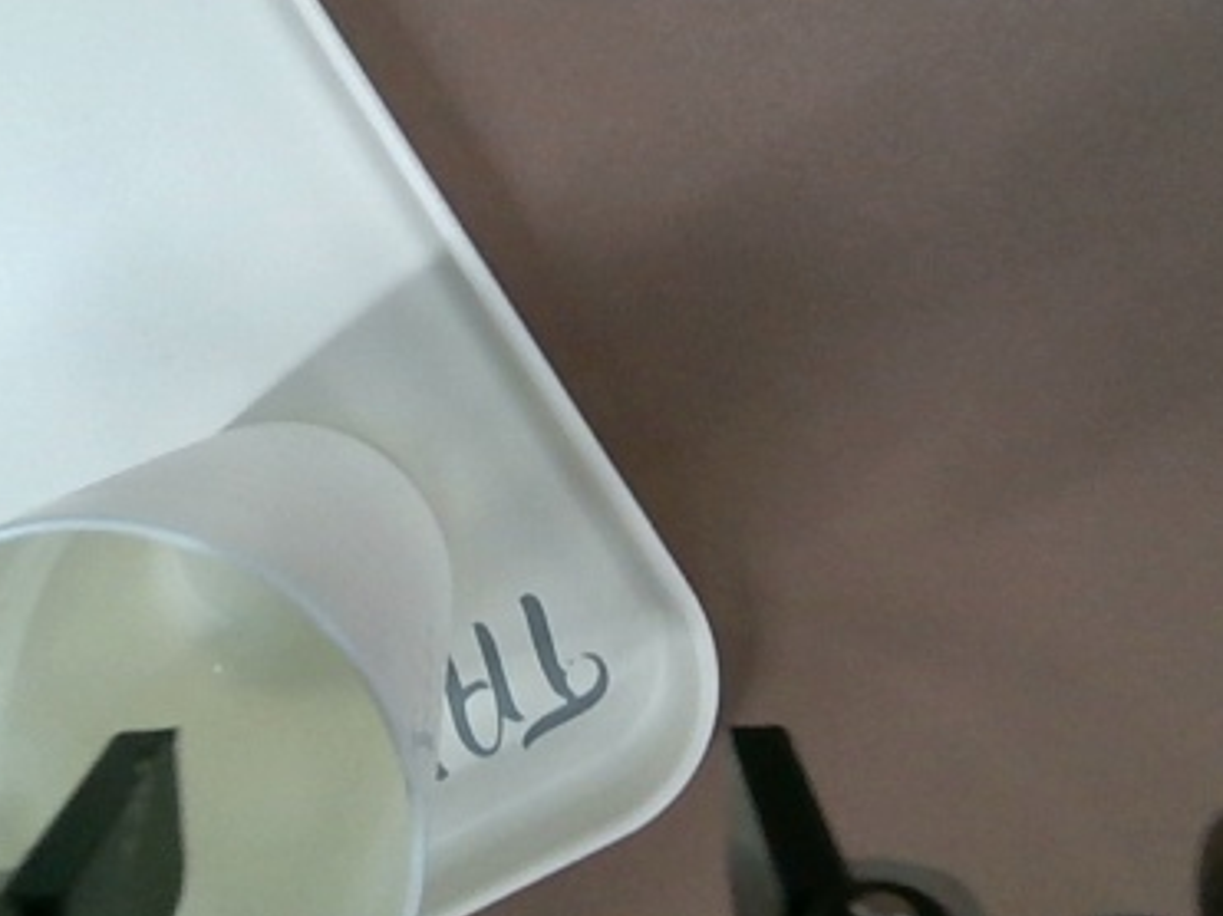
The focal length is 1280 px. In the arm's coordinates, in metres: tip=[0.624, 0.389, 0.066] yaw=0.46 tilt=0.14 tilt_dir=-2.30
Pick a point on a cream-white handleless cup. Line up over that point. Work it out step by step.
Cream-white handleless cup: pixel (281, 785)
Going straight down, the gripper lands at: (451, 775)
Offset right in the image ≈ -0.038 m
Offset up in the image ≈ -0.027 m
Image right, in the arm's axes = (cos(yaw), sin(yaw)) = (cos(0.46), sin(0.46)) = (0.896, 0.444)
Image up, in the arm's axes = (-sin(yaw), cos(yaw)) = (-0.444, 0.896)
Move = offset right × image right + offset up × image up = -0.038 × (0.896, 0.444) + (-0.027) × (-0.444, 0.896) = (-0.022, -0.041) m
New position = tip + move = (0.624, 0.389) + (-0.022, -0.041) = (0.602, 0.348) m
Length of the move = √((-0.022)² + (-0.041)²) = 0.047 m
Lined up before the move (within 0.02 m)? 0.047 ≥ 0.02, so no
